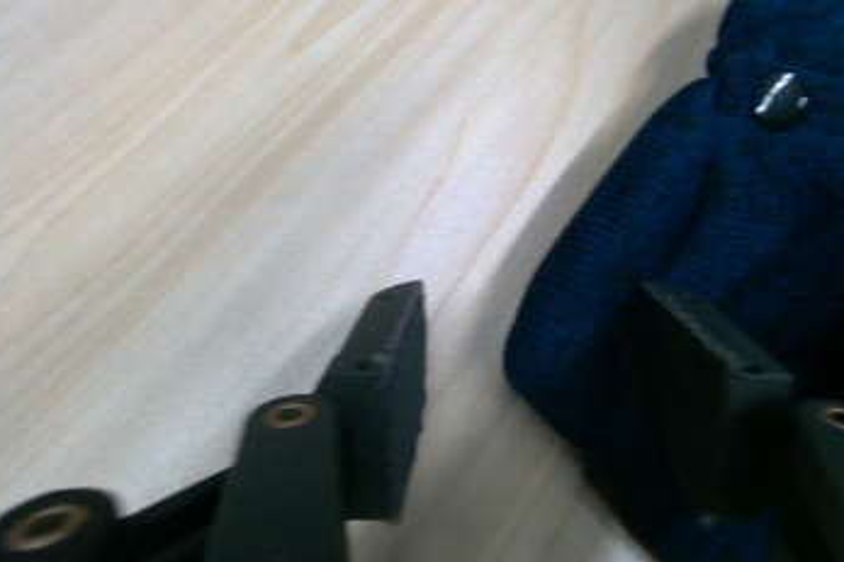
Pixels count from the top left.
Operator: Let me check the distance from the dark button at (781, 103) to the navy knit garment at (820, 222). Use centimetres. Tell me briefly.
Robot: About 3.1 cm apart.
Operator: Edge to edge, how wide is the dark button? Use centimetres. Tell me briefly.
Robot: 1.1 cm or so.
